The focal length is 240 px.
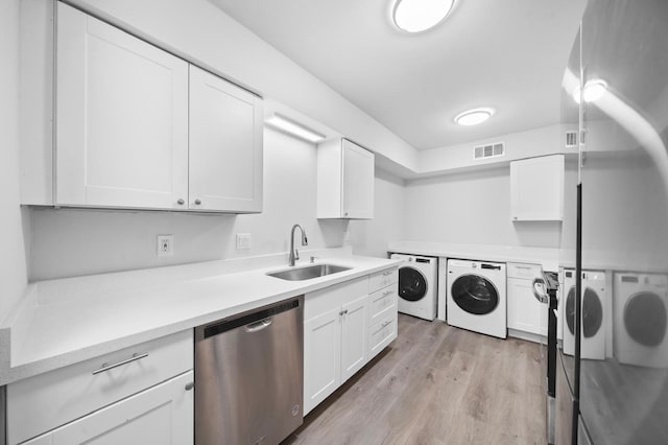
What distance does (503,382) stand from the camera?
1.96 metres

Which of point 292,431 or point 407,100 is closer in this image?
point 292,431

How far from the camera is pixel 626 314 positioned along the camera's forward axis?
43 centimetres

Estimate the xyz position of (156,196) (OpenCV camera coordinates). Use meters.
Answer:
(-0.86, -0.12, 1.15)

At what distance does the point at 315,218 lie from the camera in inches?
98.0

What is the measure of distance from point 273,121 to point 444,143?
2.71m

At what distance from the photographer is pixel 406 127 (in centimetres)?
308

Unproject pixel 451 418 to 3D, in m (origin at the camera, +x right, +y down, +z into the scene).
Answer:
(0.78, 1.31, 1.60)

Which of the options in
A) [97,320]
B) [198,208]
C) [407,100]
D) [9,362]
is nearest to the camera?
[9,362]

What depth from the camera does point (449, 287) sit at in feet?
10.1

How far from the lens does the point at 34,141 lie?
2.90 feet

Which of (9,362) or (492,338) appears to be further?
(492,338)

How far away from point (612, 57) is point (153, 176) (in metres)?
1.59

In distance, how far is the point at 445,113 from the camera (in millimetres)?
2664

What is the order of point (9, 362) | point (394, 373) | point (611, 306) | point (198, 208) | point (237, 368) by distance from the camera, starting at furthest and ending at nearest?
point (394, 373) → point (198, 208) → point (237, 368) → point (9, 362) → point (611, 306)

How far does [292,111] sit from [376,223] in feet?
6.97

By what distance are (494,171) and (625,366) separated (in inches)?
150

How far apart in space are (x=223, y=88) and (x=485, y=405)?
8.97 ft

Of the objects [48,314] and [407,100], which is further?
[407,100]

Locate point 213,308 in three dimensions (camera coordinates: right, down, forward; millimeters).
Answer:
(-525, 375, 1041)

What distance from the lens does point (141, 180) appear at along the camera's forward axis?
111 centimetres

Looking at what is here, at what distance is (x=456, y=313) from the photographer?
3010 mm

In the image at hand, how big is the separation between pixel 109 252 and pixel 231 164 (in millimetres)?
769
